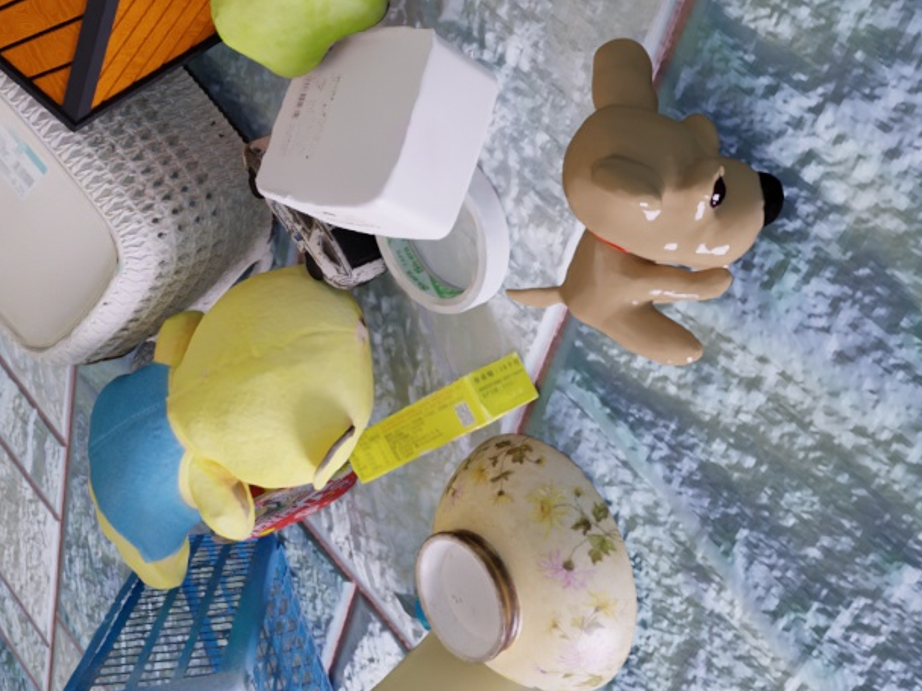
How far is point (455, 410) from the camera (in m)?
0.78
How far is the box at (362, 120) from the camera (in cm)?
71.3
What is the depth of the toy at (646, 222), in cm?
58.8
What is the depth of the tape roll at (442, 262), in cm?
75.2
